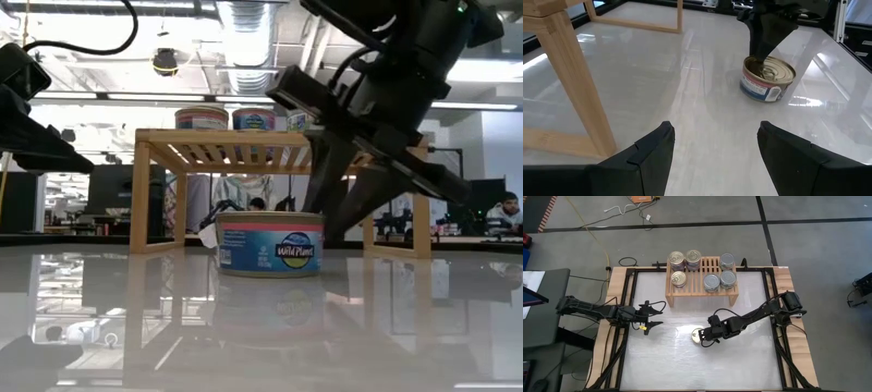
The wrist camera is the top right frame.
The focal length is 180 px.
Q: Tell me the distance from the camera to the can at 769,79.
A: 10.2 inches
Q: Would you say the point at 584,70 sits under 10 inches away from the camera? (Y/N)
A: Y
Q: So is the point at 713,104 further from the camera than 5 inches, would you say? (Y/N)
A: Y
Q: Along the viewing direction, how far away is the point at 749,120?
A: 10.1 inches
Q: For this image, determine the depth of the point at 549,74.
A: 11.6 inches
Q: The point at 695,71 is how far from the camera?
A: 13.3 inches
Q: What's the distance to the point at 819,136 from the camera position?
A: 9.4 inches
